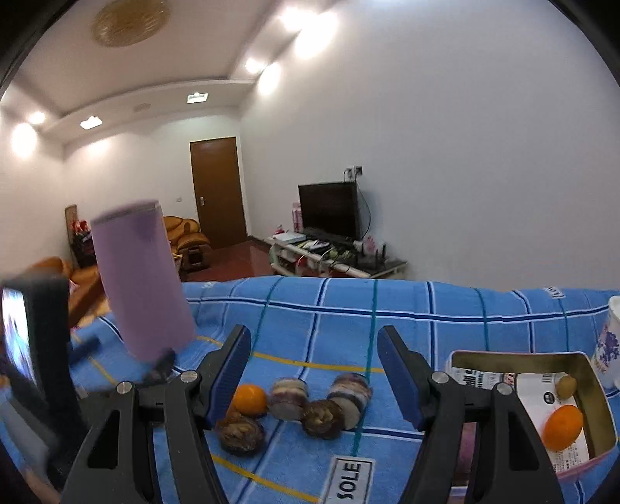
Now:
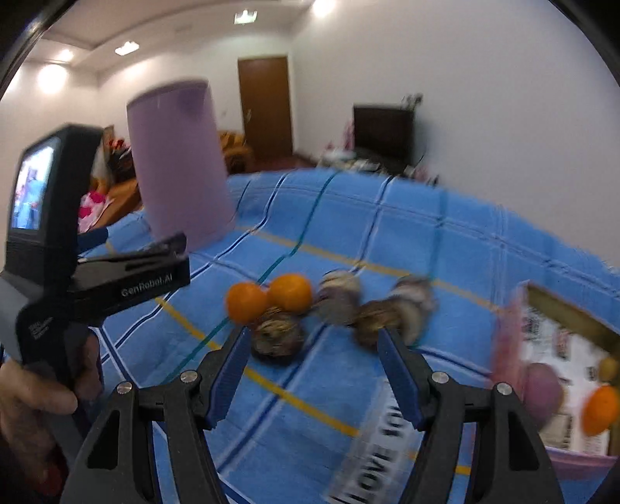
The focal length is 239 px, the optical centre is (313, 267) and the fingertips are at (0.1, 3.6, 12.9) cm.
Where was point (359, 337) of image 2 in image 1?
[308, 429]
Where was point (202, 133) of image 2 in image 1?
[157, 250]
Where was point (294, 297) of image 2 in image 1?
[252, 404]
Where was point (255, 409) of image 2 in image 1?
[234, 490]
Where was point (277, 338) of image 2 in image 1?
[242, 438]
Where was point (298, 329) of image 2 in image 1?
[258, 429]
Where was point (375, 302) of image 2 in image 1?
[317, 401]
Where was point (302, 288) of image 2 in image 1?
[258, 396]
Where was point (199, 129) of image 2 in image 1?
[154, 247]
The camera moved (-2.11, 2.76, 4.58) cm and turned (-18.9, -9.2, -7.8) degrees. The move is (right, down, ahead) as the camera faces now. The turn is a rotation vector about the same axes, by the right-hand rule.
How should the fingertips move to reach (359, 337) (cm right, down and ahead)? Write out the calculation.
Same point in image 1: (308, 429)
Lens distortion: too large to triangulate
Depth by eye ≈ 15.5 cm
Right of the camera ≈ 3.1 cm
Down from the camera ≈ 4.8 cm
From the fingertips = (right, down, depth) - fingertips = (3.1, 4.8, 15.5) - (0.1, 3.6, 12.9) = (3.0, 1.2, 2.6) cm
Would the fingertips close on that exact spot? no
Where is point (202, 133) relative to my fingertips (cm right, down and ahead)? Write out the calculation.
Same point in image 1: (157, 250)
Lens distortion: too large to triangulate
Depth by eye ≈ 23.7 cm
Right of the camera ≈ -13.7 cm
Down from the camera ≈ -16.6 cm
From the fingertips = (right, down, depth) - fingertips = (-13.7, -16.6, 23.7) - (0.1, 3.6, 12.9) = (-13.8, -20.2, 10.8) cm
Would the fingertips close on that exact spot? no
